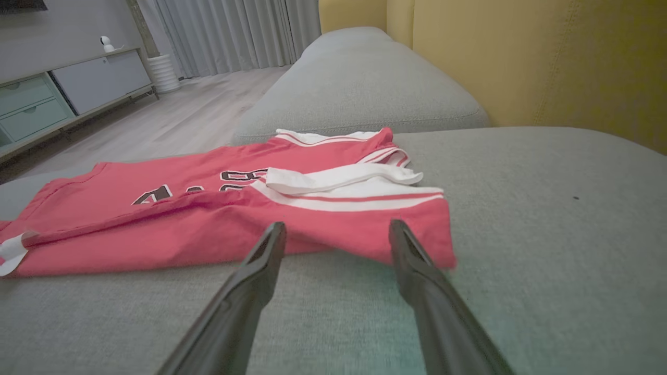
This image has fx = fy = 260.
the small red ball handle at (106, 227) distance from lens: Not in this picture.
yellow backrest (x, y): (521, 63)
